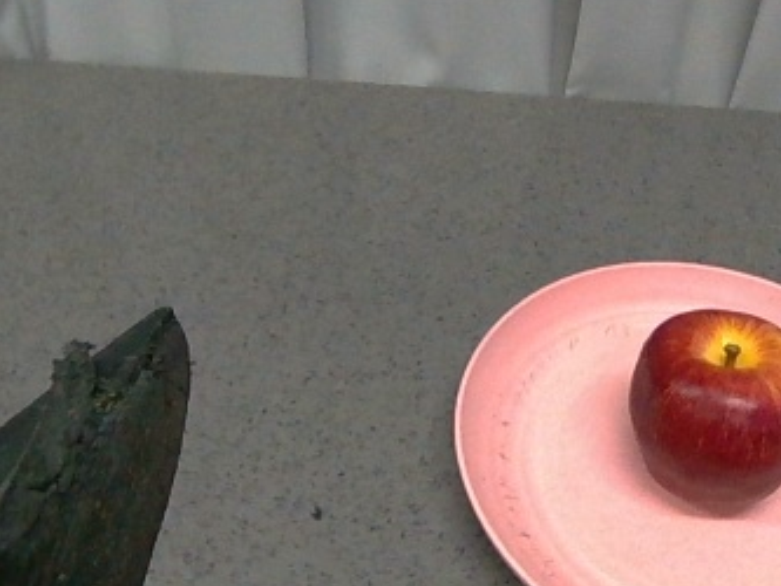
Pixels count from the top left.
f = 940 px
For the fingers to line up with the apple, the hand should shift 0.087 meters right.
To be level with the apple, the gripper must still advance 0.203 meters.
